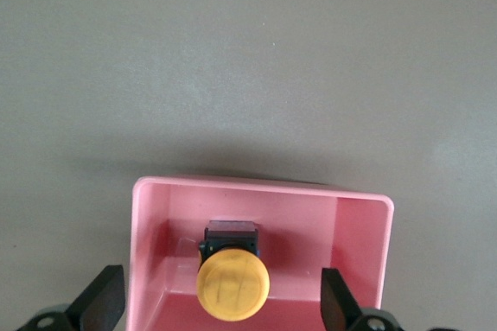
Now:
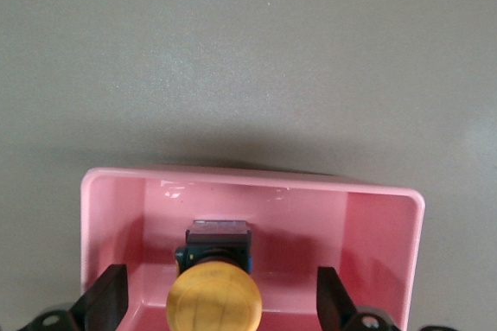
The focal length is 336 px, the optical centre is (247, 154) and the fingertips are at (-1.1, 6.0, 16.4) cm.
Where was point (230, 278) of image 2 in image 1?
[246, 261]
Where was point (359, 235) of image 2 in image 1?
[345, 233]
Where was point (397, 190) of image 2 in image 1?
[375, 196]
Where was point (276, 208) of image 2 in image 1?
[278, 211]
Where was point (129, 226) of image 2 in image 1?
[159, 225]
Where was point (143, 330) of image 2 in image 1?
[167, 311]
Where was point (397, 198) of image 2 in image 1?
[375, 202]
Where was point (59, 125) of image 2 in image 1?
[100, 141]
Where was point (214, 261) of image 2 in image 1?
[233, 249]
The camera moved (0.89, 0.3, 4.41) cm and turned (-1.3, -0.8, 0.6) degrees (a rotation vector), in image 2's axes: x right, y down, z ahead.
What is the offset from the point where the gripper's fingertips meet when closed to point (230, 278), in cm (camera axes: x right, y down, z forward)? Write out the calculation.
Match in image 1: (246, 261)
Lens distortion: small
Corrected for the turn = (246, 261) rotated by (1.3, 0.8, -0.6) degrees = (252, 253)
Shift in y = 253 − 278 = -25 px
Pixels from centre = 253 − 154 = 99 px
Depth = (focal length × move down − pixels from centre × move ahead) / shift = (336 × 0.3 − 99 × 4.41) / (-25) = (100.8 − 436.59) / (-25) = -335.79 / (-25) = 13.4 cm
Right of the camera = (x − centre x) × depth / focal length = (230 − 247) × 13.4 / 336 = -0.7 cm
Down from the camera = (y − centre y) × depth / focal length = (278 − 154) × 13.4 / 336 = 4.9 cm
From the fingertips = (right, down, depth) − fingertips = (-0.7, 4.9, 13.4) − (-1.1, 6.0, 16.4) = (0.4, -1.1, -3.0) cm
Is that point where the fingertips would close? maybe
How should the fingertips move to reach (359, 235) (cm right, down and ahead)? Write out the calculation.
Match in image 1: (345, 233)
Lens distortion: small
Corrected for the turn = (345, 233) rotated by (1.3, 0.8, -0.6) degrees = (350, 224)
Shift in y = 224 − 235 = -11 px
Pixels from centre = 224 − 154 = 70 px
Depth = (focal length × move down − pixels from centre × move ahead) / shift = (336 × 0.3 − 70 × 4.41) / (-11) = (100.8 − 308.7) / (-11) = -207.9 / (-11) = 18.9 cm
Right of the camera = (x − centre x) × depth / focal length = (359 − 247) × 18.9 / 336 = 6.3 cm
Down from the camera = (y − centre y) × depth / focal length = (235 − 154) × 18.9 / 336 = 4.6 cm
From the fingertips = (right, down, depth) − fingertips = (6.3, 4.6, 18.9) − (-1.1, 6.0, 16.4) = (7.4, -1.4, 2.5) cm
Is that point where the fingertips would close? no
